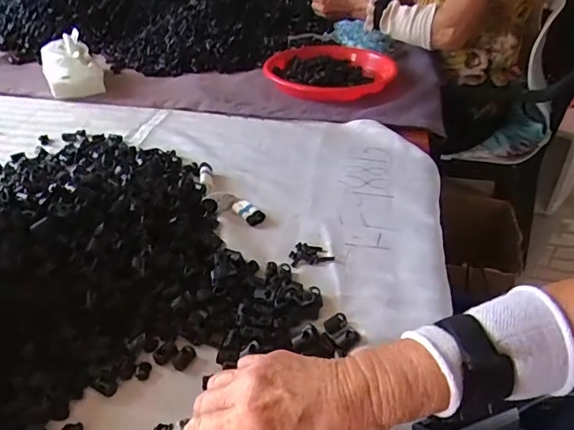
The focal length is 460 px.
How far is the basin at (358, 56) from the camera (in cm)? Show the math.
Edge pixels: (262, 72), (398, 72)
Actual size ≈ 21.9 cm
Size in pixels = 398 − 262 = 136 px
Distance from the camera = focal length × actual size ÷ size in pixels = 460 × 21.9 ÷ 136 = 74.1 cm
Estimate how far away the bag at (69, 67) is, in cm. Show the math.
Edge pixels: (63, 33), (96, 94)
Actual size ≈ 12.3 cm
Size in pixels = √((96 − 63)² + (94 − 33)²) = 69 px
Distance from the camera = focal length × actual size ÷ size in pixels = 460 × 12.3 ÷ 69 = 82.0 cm
